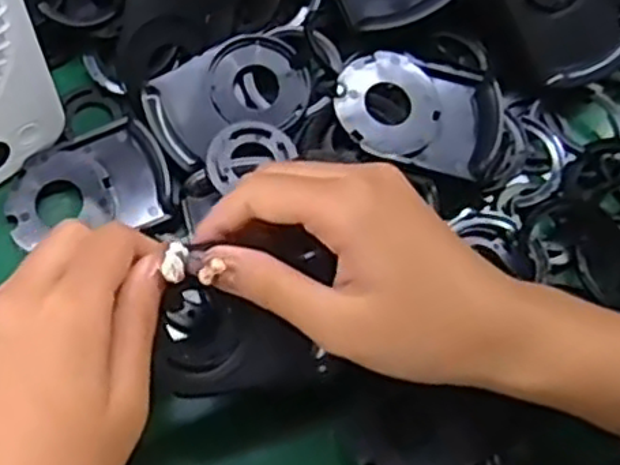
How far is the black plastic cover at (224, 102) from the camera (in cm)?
40.5
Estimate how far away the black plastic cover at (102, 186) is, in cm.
38.4
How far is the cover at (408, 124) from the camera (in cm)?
39.2
